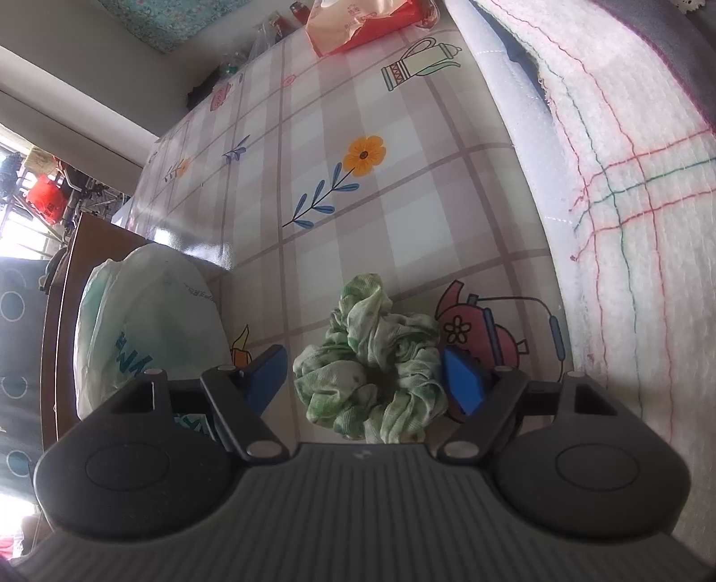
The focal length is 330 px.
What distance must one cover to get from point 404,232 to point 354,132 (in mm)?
105

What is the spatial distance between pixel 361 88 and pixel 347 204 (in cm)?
12.0

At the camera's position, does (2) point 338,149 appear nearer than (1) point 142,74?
Yes

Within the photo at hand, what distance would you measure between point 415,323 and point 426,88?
17.8 cm

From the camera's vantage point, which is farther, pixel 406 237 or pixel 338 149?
pixel 338 149

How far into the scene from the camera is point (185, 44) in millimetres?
1346

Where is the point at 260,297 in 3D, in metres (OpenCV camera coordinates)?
(-0.080, 0.019, 0.253)

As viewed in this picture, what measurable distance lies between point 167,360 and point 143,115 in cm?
165.1

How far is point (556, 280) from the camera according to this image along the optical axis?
0.494 ft

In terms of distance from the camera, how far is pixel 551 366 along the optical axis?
141mm

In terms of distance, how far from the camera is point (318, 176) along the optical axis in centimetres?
25.6

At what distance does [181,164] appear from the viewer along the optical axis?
448 mm

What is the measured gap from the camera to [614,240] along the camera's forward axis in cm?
9.6

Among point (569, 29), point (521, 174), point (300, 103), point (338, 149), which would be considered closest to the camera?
point (569, 29)

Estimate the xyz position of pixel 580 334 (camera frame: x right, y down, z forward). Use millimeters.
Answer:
(90, 25, 116)

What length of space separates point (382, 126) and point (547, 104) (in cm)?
12.6

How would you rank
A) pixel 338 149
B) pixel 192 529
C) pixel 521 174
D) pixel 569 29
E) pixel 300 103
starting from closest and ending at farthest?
pixel 192 529, pixel 569 29, pixel 521 174, pixel 338 149, pixel 300 103

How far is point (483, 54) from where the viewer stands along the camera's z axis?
185 mm

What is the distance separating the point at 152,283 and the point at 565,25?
345mm

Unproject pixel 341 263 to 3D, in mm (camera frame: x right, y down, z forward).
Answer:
(-14, -6, 219)

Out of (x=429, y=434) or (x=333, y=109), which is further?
(x=333, y=109)

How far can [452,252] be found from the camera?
0.586ft

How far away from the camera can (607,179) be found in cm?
10.0
